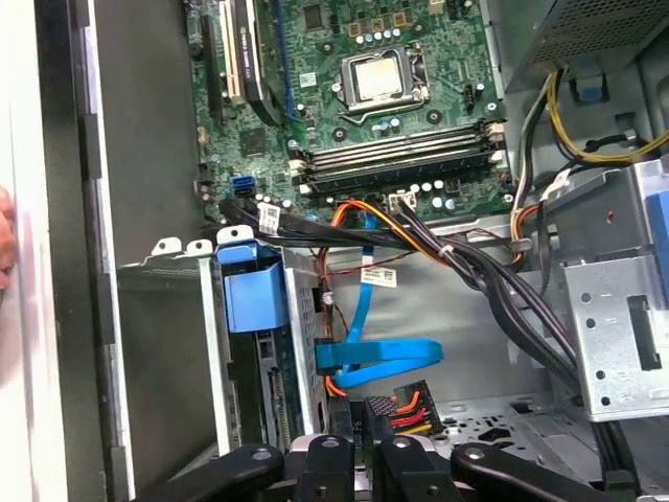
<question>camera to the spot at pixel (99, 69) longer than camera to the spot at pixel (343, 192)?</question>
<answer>no</answer>
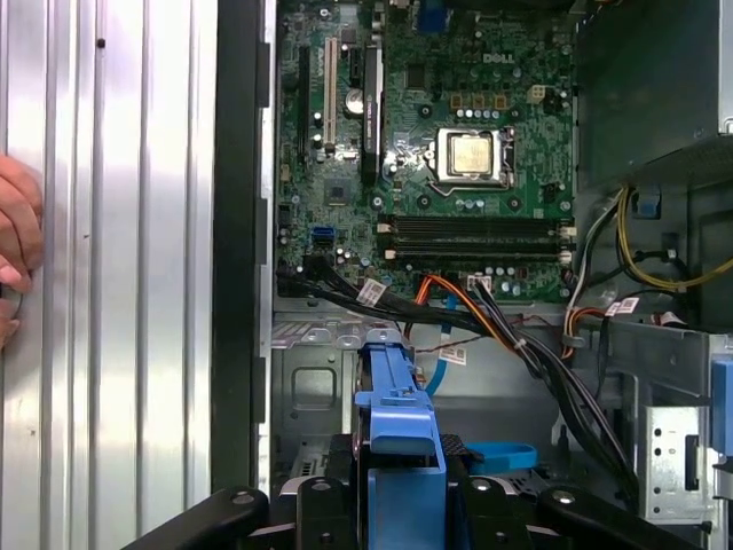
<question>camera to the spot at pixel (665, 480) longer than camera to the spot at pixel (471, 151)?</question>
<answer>no</answer>
